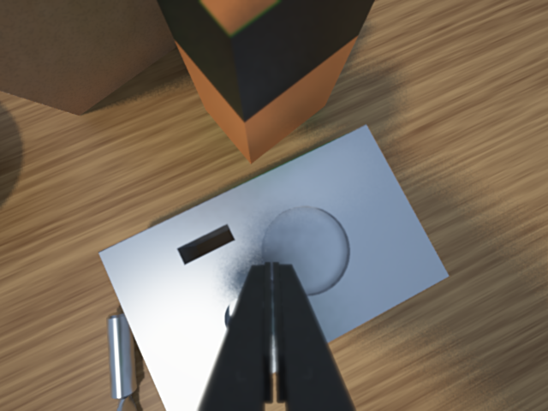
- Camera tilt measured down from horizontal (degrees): 83°
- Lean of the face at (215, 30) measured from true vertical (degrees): 0°
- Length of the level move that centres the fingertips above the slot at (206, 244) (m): 0.027 metres
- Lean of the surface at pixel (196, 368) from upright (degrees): 90°
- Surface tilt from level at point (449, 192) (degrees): 0°
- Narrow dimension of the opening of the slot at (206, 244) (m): 0.007 metres
